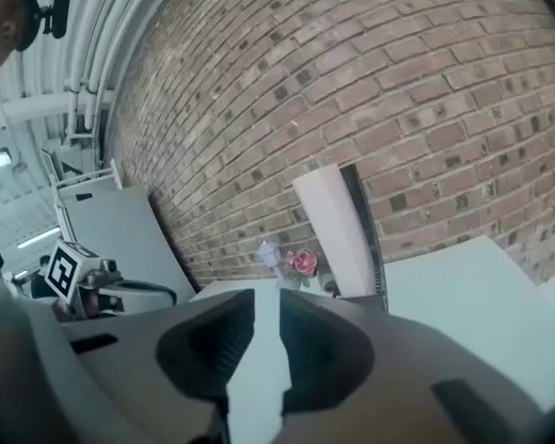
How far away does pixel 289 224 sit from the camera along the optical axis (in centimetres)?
53.9

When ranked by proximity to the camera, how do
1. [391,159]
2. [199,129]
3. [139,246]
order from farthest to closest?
[139,246] > [199,129] > [391,159]

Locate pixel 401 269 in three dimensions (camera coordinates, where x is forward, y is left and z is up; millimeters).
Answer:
(379, -341, -133)

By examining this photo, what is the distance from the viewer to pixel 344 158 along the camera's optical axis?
0.39 m

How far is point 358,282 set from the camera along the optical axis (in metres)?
0.23

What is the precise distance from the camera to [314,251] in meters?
0.54

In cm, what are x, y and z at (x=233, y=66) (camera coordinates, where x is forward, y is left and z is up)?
(39.4, 14.3, 52.3)

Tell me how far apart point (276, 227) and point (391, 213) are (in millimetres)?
358

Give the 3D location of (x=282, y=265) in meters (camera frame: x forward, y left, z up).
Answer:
(0.561, -0.018, -0.153)

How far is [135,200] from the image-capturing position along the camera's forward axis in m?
0.77

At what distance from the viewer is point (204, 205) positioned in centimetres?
69.7

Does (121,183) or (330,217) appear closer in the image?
(330,217)

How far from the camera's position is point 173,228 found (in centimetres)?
92.4

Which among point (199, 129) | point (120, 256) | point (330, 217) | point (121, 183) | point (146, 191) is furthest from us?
point (121, 183)

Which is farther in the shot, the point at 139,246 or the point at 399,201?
the point at 139,246

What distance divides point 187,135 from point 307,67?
0.55 m

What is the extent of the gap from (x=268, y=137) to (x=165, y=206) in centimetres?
81.0

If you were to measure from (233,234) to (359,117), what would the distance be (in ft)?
2.00

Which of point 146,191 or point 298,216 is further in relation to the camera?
point 146,191

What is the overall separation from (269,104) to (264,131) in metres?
0.09

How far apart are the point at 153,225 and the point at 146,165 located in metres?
0.41

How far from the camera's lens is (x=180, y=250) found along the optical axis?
38.56 inches

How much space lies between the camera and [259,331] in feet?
1.36
